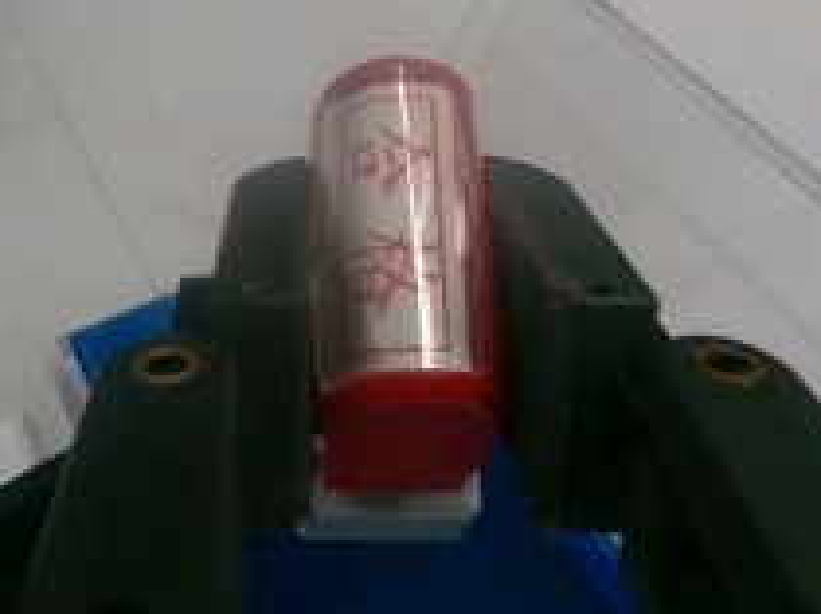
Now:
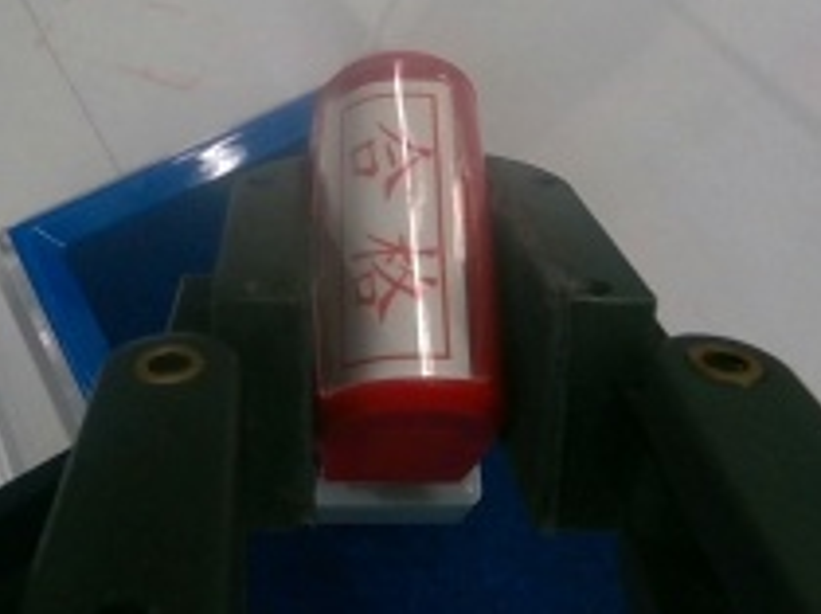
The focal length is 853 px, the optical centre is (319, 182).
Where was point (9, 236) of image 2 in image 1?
[69, 342]
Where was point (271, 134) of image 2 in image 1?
hidden
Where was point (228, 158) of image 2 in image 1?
hidden
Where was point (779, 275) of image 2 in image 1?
hidden
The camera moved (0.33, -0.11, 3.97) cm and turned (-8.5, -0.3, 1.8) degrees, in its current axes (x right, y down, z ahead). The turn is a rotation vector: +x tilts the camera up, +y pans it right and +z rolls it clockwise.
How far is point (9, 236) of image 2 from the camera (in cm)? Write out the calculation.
Match in image 1: (69, 342)
Lens distortion: small
With the camera's turn undone = (69, 342) rotated by (8.5, 0.3, -1.8) degrees = (81, 221)
Parallax in x = 81 - 9 = 72 px
Pixels from centre = 81 - 319 = -238 px
Depth = (focal length * move right - pixels from centre * move ahead) / parallax = (853 * 0.33 - (-238) * 3.97) / 72 = (281.49 - (-944.86)) / 72 = 1226.35 / 72 = 17.0 cm
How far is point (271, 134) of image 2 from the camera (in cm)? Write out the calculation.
Match in image 1: hidden, so can't triangulate
Depth: about 18.0 cm
